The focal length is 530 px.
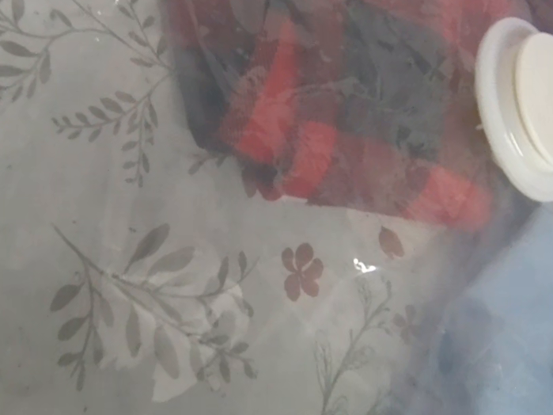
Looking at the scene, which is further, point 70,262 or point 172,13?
point 172,13

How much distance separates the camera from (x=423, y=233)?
0.611ft

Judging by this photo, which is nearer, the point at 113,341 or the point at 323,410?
the point at 113,341

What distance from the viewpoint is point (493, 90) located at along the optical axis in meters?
0.19

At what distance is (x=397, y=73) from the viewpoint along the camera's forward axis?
193mm

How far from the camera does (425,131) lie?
7.64 inches

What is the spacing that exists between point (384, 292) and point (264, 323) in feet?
0.14

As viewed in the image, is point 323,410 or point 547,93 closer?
point 323,410

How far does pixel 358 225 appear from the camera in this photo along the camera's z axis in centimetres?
17.4

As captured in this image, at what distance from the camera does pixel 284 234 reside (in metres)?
0.16

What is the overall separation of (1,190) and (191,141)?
0.172 feet

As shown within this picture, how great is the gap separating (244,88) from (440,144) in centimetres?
7.6

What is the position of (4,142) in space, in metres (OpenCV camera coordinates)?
(-0.067, -0.015, 0.123)

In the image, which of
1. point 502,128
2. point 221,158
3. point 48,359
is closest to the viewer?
point 48,359

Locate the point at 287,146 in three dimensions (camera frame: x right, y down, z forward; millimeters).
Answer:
(2, -17, 165)

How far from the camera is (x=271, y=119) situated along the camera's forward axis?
164mm

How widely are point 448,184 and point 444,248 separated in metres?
0.02

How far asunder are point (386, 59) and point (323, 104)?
0.03 metres

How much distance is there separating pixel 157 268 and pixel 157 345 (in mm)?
19

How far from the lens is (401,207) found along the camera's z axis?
0.601 ft

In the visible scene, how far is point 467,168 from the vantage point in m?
0.20

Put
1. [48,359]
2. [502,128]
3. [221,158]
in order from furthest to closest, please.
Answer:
1. [502,128]
2. [221,158]
3. [48,359]

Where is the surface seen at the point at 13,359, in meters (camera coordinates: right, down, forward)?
(-0.061, 0.033, 0.114)
